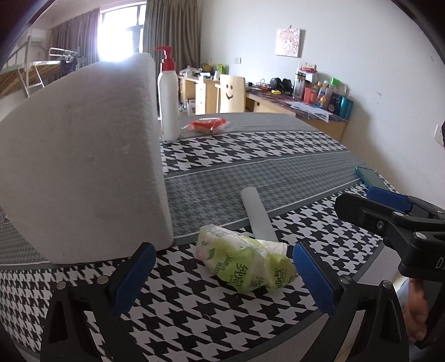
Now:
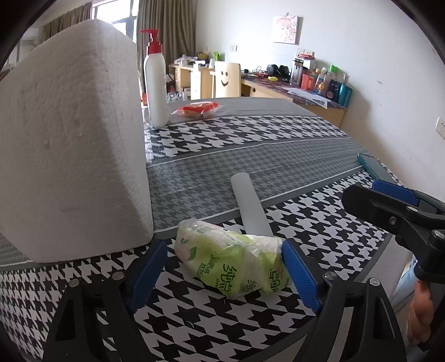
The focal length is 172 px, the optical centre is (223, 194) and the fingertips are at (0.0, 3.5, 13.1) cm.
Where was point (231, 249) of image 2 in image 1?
[244, 251]
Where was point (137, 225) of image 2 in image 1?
[163, 231]
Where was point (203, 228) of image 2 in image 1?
[220, 232]
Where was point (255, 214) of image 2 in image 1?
[262, 223]
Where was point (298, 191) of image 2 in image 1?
[300, 203]
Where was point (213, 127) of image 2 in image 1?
[222, 143]
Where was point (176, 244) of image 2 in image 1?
[197, 246]
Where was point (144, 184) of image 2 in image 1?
[165, 195]
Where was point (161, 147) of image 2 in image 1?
[174, 161]
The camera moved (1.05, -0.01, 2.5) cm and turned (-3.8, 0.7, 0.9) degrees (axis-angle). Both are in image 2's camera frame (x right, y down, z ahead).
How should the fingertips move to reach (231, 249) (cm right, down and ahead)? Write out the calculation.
Match in image 1: (244, 251)
Lens distortion: too large to triangulate
Depth by eye ~ 10.7 cm
Right of the camera ~ 0.5 cm
Down from the camera ~ 3.6 cm
Offset = (right, down, depth) - fingertips = (0.5, 3.6, 10.7) - (0.0, 3.5, 13.1) = (0.5, 0.1, -2.4) cm
Would closing now pinch that exact spot? yes
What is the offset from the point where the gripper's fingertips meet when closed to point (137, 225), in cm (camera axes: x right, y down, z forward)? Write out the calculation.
Match in image 1: (163, 231)
Lens distortion: too large to triangulate
Depth by eye ~ 11.2 cm
Right of the camera ~ -6.3 cm
Down from the camera ~ 2.3 cm
Offset = (right, down, depth) - fingertips = (-6.3, 2.3, 11.2) - (0.0, 3.5, 13.1) = (-6.3, -1.2, -1.9) cm
Would closing now pinch that exact spot? no
